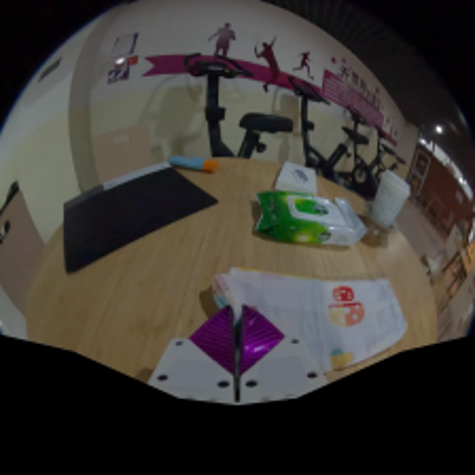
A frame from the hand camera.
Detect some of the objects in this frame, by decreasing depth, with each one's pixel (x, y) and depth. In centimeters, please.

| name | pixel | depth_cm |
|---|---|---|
| black exercise bike | [365, 177] | 240.7 |
| black exercise bike | [302, 90] | 137.1 |
| white box | [293, 177] | 46.5 |
| green wet wipes pack | [287, 217] | 30.5 |
| white paper cup | [391, 196] | 29.5 |
| black folder | [98, 221] | 27.7 |

